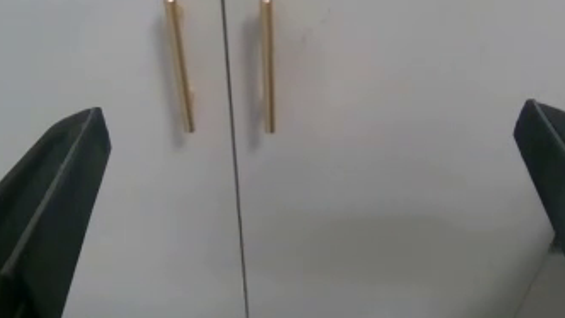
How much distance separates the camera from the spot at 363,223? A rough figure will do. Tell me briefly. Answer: Roughly 615 millimeters.
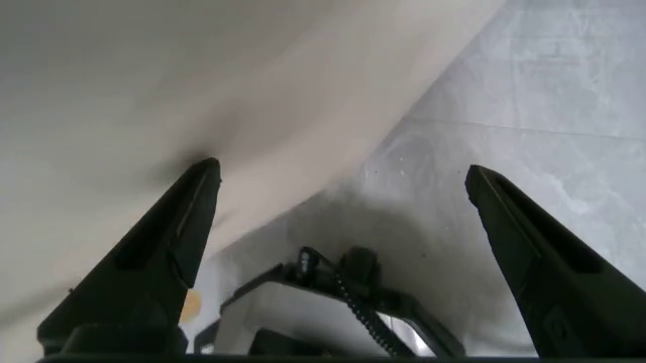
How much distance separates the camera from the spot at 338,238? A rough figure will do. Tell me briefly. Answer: Roughly 740 millimeters.
